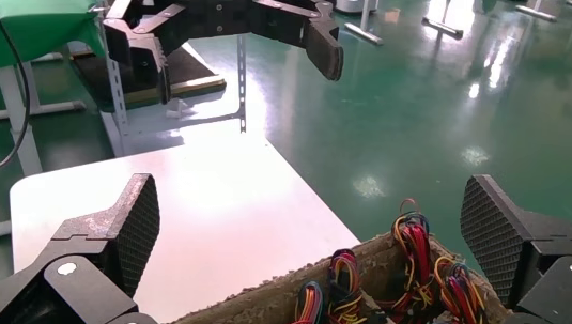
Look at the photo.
<question>Tell me the distance from the camera to point [567, 118]. (in metres)</question>
<answer>2.73 metres</answer>
<question>what is distance of point [252, 64] to the camera
(in metres)</question>
<answer>3.28 metres</answer>
<question>Let me know the depth of point [275, 89]. (in metres)</question>
<answer>2.95 metres</answer>
<question>What distance separates point [78, 209] from the camera? (in metres)</question>
<answer>0.89 metres</answer>
<question>Point [446, 323] or point [530, 193]: which one is nearer the camera?</question>
<answer>point [446, 323]</answer>
<question>What's the z-distance of point [187, 70] from the camera? (in metres)</question>
<answer>1.96 metres</answer>
<question>distance point [567, 118] and point [446, 323]
(in metres)</question>
<answer>2.78 metres</answer>
